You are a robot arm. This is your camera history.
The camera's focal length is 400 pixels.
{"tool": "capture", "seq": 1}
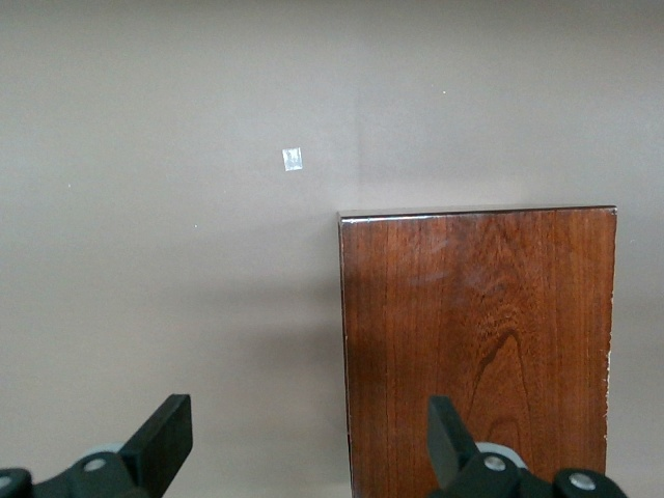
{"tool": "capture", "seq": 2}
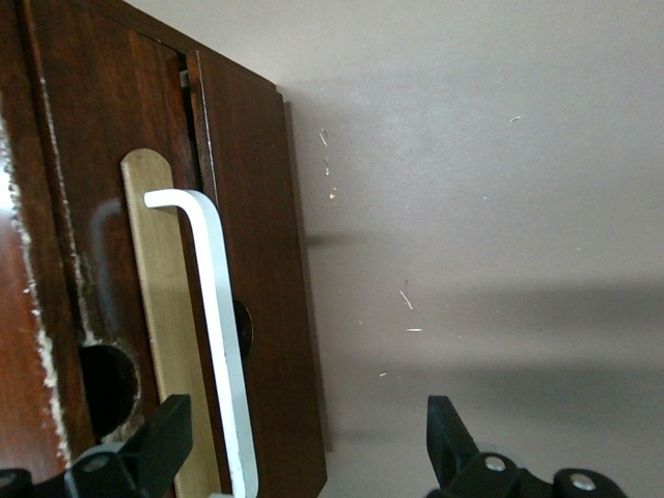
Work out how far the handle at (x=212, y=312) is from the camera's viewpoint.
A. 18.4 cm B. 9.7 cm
A
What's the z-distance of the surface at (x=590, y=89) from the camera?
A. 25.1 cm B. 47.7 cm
A
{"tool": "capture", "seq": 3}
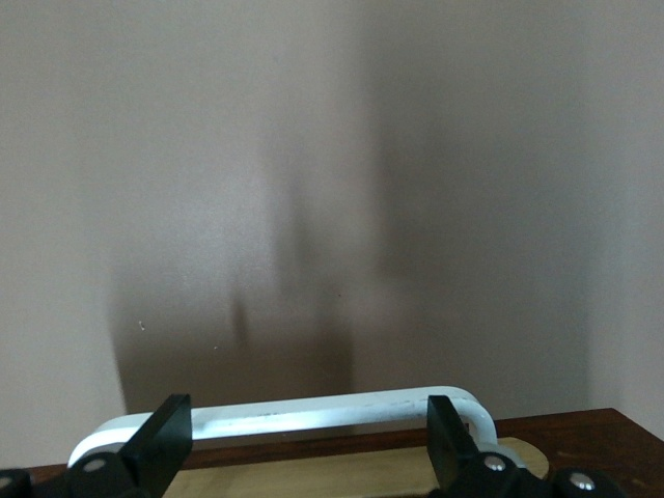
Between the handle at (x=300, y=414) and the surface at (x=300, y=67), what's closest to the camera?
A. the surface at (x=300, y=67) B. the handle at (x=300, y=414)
B
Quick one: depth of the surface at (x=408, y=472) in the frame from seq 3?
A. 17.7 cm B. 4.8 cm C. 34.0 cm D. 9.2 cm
A
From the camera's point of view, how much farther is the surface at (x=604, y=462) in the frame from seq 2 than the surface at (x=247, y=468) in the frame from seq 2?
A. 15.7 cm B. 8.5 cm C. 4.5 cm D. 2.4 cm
B
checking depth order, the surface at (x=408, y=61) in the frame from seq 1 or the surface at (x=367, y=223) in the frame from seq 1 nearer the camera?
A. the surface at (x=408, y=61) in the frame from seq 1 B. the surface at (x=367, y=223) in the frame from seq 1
B
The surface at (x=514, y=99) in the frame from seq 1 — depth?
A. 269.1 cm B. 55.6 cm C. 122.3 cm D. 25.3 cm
B
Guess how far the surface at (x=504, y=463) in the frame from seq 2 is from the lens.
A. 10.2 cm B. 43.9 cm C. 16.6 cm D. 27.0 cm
A
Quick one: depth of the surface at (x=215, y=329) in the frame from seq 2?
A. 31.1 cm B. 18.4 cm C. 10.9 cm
B
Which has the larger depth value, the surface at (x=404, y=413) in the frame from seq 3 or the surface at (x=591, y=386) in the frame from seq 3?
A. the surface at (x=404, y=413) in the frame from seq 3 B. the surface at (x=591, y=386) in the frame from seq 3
B
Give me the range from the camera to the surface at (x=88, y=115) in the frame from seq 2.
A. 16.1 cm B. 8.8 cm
A
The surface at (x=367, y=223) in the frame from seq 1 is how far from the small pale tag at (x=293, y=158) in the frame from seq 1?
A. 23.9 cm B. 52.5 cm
A
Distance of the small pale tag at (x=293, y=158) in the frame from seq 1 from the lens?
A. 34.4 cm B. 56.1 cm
B
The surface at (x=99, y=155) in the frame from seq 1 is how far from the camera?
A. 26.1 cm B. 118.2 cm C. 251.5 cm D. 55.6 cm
D
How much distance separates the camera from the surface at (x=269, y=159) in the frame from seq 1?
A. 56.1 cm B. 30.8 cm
A
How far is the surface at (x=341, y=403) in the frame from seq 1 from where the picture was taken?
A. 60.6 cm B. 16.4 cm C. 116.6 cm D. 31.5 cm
A
